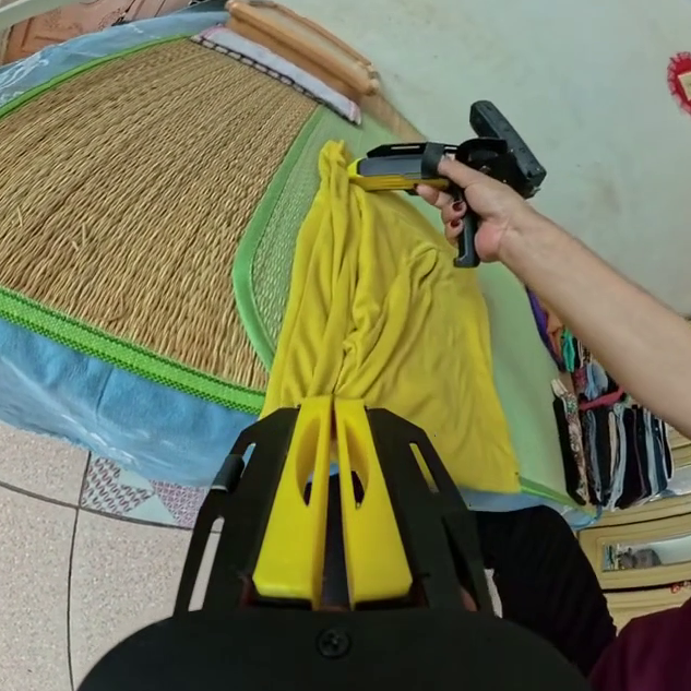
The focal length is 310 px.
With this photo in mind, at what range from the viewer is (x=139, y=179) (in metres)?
0.26

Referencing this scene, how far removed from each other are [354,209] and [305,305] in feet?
0.83

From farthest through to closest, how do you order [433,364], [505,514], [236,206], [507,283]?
[507,283] → [505,514] → [433,364] → [236,206]

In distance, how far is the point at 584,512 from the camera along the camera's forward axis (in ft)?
3.98

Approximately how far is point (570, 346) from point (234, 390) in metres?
1.63

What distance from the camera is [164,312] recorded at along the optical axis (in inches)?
8.93

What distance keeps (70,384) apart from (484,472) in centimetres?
50.6

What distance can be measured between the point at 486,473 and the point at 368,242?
1.226 feet

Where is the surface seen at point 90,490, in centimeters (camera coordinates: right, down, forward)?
(-70.2, 35.5, 59.2)

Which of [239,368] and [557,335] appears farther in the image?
[557,335]

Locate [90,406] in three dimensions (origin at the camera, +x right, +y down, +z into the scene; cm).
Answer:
(-20.7, 3.9, 19.4)

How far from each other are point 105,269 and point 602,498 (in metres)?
2.40

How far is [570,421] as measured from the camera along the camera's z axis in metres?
1.04

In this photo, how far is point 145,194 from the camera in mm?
257

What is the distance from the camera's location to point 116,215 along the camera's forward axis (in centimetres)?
22.7

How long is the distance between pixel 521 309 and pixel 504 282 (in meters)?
0.15

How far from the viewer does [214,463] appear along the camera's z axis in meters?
0.27

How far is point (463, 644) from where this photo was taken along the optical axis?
3.6 cm

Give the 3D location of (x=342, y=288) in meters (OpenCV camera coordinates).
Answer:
(-0.003, -0.061, 0.331)

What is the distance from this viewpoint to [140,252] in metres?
0.23

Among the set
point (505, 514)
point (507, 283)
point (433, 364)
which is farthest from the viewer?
point (507, 283)

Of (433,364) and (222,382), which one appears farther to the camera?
(433,364)
